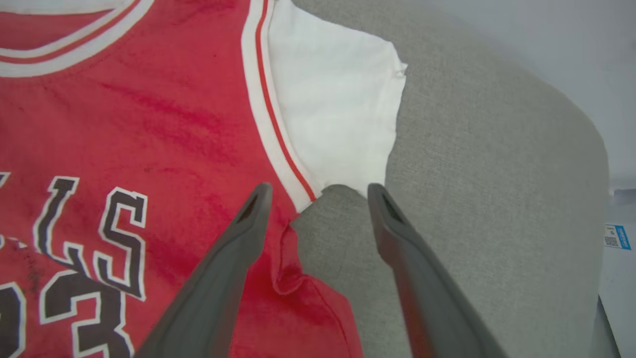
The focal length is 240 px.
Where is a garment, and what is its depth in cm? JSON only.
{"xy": [144, 134], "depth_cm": 14.6}
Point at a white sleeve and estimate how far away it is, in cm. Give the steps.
Position in the image: (339, 67)
Edge pixels: (314, 180), (342, 26)
Size in the image = sqrt((342 - 314)^2 + (180 - 26)^2) = 157 px
Physical size: about 11.9 cm
Distance = focal length * physical size / size in the image = 240 * 11.9 / 157 = 18.2 cm
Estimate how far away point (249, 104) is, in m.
0.163
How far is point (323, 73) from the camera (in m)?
0.177
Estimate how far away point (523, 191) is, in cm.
22.1
